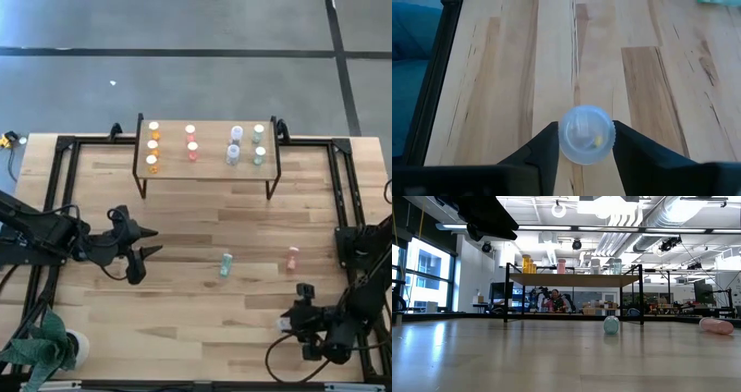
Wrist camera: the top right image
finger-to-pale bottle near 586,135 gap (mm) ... 15
